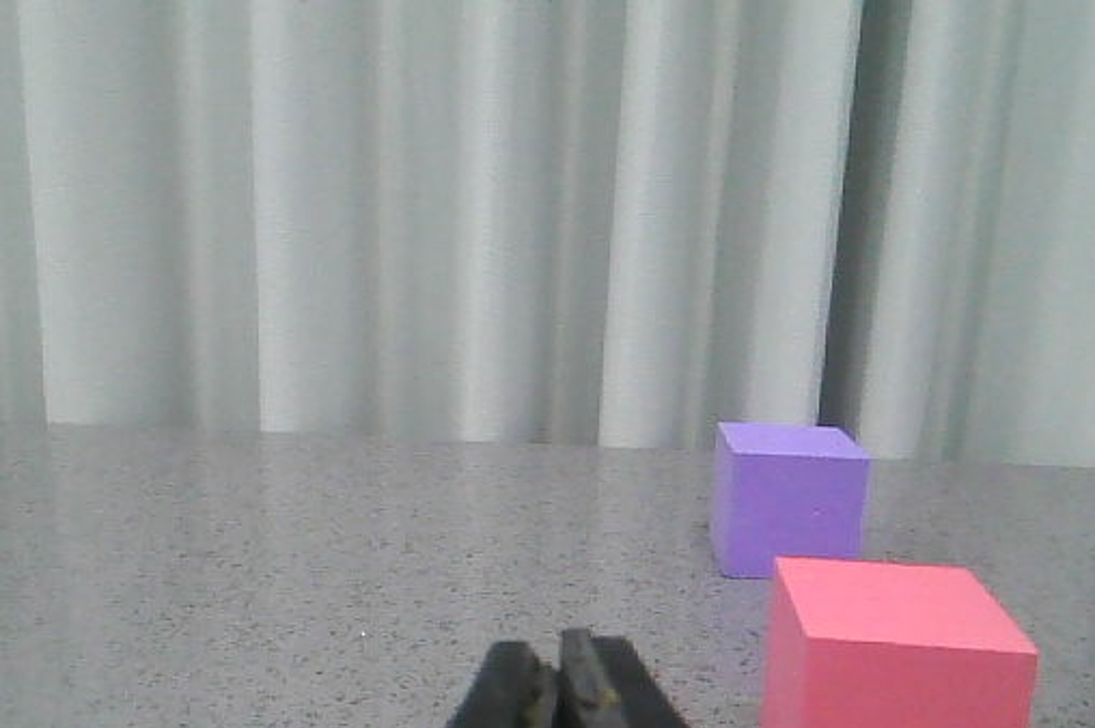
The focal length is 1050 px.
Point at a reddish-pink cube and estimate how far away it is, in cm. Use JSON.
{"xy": [899, 666], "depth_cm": 28.1}
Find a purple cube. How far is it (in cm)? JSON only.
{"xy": [789, 483], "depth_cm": 47.5}
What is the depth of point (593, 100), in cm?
69.5
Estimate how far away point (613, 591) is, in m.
0.467
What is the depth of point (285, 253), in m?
0.693
